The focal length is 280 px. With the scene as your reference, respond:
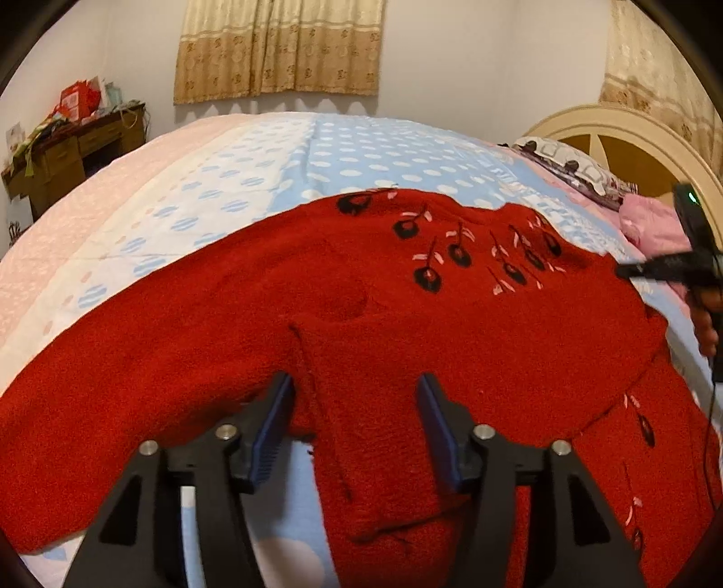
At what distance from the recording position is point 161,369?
0.108 meters

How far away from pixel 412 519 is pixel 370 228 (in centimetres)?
19.7

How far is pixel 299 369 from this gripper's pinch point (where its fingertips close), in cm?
2.9

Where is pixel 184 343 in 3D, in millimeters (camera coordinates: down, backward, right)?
(18, -123, -88)

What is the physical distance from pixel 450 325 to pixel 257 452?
4.88 inches

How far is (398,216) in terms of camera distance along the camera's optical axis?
231 mm

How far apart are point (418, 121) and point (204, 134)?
1.787 m

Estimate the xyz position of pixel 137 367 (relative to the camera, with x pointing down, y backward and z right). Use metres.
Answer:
(0.030, -0.107, -0.111)

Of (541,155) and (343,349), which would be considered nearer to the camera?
(343,349)

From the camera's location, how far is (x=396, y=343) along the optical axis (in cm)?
13.2

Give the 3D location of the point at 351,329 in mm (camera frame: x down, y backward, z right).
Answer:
(10, -132, -1)

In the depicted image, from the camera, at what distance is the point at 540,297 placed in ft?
0.589

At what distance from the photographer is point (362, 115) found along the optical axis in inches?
66.73

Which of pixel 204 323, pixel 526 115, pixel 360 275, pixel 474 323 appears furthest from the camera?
pixel 526 115

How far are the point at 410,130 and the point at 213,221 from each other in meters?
0.810

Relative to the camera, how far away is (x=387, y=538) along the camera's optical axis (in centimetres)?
7.3

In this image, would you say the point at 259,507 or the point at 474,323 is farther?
the point at 474,323

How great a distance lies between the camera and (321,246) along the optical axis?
19.2 centimetres

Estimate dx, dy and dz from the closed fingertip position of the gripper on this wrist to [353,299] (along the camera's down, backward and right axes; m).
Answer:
(-0.040, -0.030, 0.000)

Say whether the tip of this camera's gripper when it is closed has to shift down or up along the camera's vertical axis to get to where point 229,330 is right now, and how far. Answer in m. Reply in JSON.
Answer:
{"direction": "up", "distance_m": 0.023}

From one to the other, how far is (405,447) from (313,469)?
0.124 feet

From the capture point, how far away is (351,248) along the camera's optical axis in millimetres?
196

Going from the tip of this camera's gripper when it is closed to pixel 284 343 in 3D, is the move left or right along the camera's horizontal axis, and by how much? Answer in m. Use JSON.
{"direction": "left", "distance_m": 0.033}

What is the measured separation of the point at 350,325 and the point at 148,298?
0.433 feet

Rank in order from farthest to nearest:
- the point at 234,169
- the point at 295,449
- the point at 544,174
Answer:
the point at 544,174, the point at 234,169, the point at 295,449

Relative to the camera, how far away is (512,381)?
123mm

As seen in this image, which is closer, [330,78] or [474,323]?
[474,323]
